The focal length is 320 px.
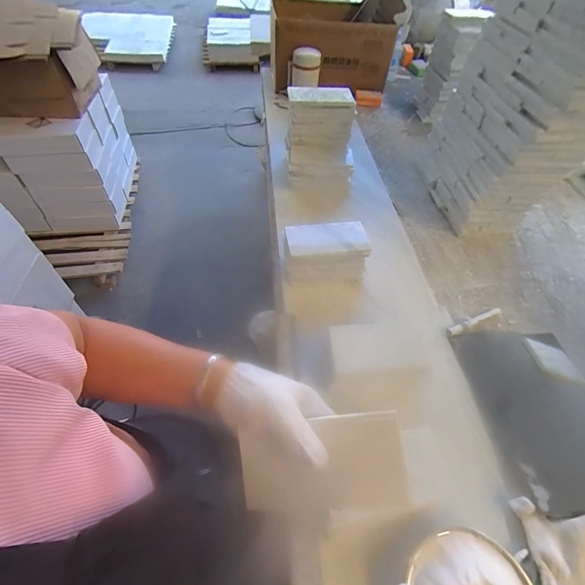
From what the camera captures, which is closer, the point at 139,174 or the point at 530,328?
the point at 530,328

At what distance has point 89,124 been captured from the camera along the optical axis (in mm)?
1343

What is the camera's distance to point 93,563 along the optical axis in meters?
0.18

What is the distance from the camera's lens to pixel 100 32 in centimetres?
191.7

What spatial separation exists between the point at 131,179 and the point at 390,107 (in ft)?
4.69

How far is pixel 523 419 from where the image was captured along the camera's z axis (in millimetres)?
491

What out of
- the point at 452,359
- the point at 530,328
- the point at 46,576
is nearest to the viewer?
the point at 46,576

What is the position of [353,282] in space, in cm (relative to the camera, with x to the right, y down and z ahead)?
(12.6, -2.1, 66.1)

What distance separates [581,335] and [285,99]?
3.470 ft

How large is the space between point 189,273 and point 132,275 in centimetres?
28.7

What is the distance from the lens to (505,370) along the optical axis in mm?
543

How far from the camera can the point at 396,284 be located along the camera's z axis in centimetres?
67.9

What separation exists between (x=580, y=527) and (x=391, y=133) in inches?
41.40

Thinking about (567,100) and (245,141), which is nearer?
(567,100)

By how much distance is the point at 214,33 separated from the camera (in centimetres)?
215.3

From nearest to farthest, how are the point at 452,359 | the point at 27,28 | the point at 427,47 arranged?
1. the point at 452,359
2. the point at 27,28
3. the point at 427,47

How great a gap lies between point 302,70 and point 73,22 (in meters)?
0.79

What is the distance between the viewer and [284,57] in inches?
41.30

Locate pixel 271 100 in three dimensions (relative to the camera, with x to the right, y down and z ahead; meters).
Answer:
(-0.072, -0.660, 1.098)

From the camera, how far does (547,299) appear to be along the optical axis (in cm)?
67.7

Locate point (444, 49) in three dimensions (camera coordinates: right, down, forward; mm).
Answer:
(457, -734, 964)

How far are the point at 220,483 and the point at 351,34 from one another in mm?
1184

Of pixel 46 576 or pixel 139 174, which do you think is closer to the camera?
pixel 46 576
